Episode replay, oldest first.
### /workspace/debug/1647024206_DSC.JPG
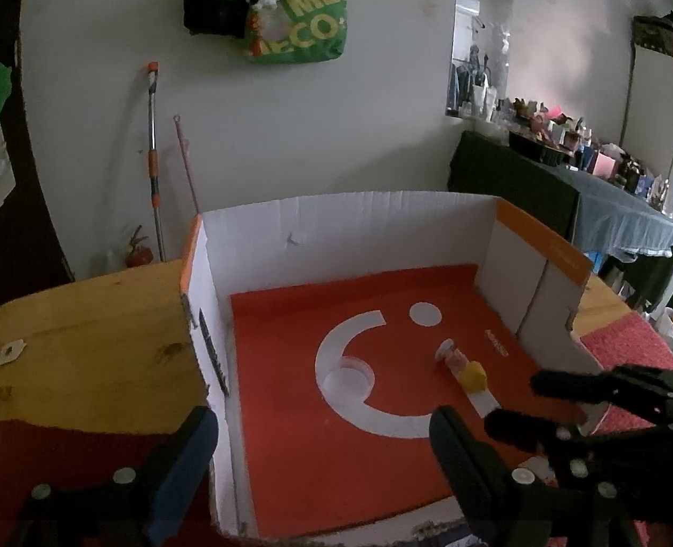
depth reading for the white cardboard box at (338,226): 27.6 cm
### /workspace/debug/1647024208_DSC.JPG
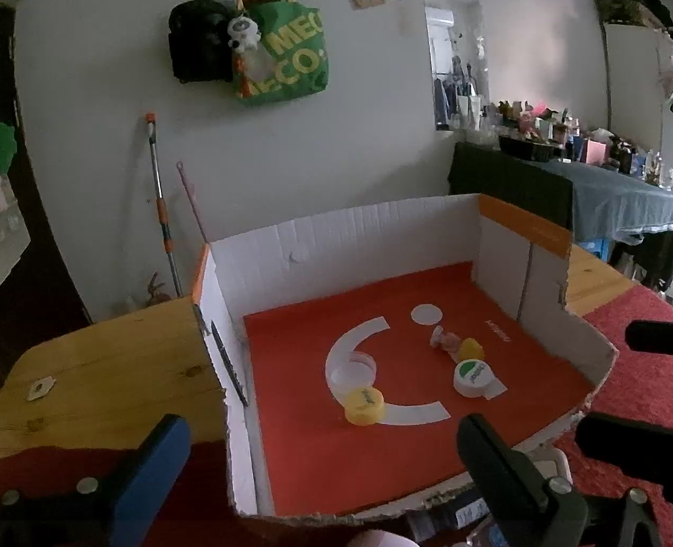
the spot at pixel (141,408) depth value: 24.8 cm
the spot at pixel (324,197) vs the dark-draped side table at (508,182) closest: the dark-draped side table at (508,182)
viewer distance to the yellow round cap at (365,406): 21.7 cm
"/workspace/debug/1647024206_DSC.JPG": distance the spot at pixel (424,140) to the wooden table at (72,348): 136.7 cm
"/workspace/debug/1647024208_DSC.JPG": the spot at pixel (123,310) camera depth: 134.0 cm
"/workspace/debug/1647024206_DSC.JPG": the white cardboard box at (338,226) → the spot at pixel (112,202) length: 129.7 cm
